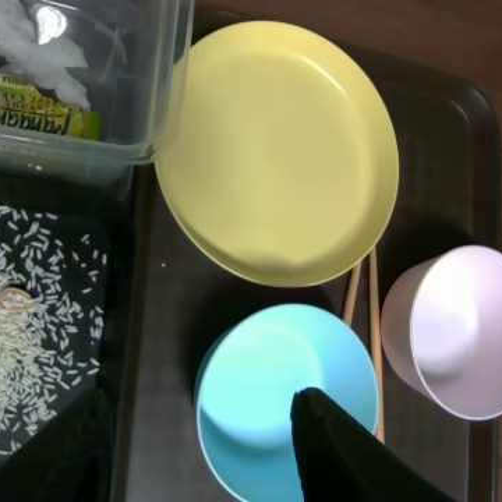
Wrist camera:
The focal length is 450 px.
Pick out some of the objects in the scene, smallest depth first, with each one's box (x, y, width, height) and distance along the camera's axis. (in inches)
- light blue cup: [197, 304, 182, 198]; 12.0 in
- yellow plate: [156, 21, 243, 266]; 12.8 in
- brown tray: [116, 10, 385, 492]; 14.7 in

